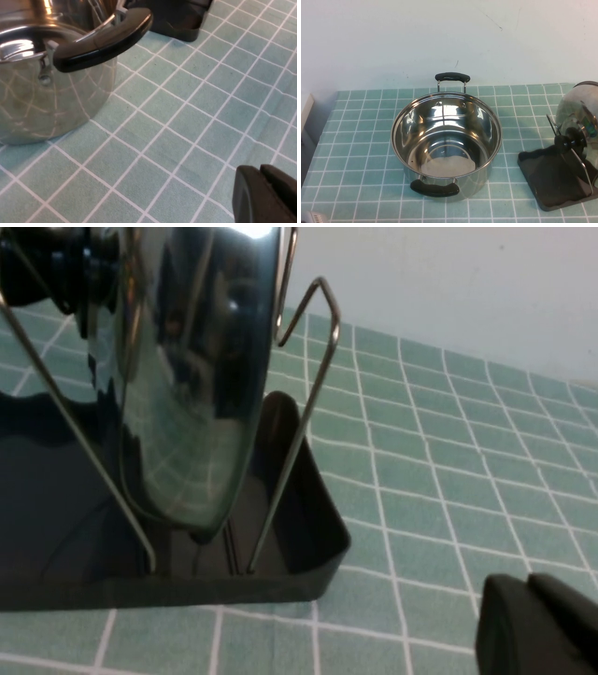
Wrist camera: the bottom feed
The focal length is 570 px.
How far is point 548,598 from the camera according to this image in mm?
103

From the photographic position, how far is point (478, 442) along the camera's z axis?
50.2 centimetres

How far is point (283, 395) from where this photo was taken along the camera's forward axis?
40.6 centimetres

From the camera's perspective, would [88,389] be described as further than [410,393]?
No

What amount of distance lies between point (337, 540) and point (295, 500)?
2.36 inches

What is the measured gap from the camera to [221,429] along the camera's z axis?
193mm

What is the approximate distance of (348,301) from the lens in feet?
1.92

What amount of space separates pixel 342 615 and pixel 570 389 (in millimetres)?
453

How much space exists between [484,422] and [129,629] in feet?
1.24

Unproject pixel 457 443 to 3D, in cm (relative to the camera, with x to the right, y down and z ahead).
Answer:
(14.0, -1.8, 49.3)

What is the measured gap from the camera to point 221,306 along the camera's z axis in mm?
168

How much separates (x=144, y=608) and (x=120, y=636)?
0.02 metres

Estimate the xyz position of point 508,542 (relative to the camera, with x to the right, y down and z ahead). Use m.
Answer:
(0.152, 0.058, 0.411)

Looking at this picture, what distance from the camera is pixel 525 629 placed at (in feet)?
0.30

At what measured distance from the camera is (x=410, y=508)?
0.41 metres

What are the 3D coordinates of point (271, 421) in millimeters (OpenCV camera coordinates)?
(-19, -30, 411)

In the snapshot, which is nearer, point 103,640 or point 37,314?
point 103,640

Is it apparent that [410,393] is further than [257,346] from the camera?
Yes

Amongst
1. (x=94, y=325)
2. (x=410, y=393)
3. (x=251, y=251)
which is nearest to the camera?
(x=251, y=251)

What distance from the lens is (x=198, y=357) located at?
0.580 ft

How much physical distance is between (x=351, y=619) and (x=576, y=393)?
449 millimetres

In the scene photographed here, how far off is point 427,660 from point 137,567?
0.550ft

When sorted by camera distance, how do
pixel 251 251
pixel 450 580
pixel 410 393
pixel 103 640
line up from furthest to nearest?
1. pixel 410 393
2. pixel 450 580
3. pixel 103 640
4. pixel 251 251
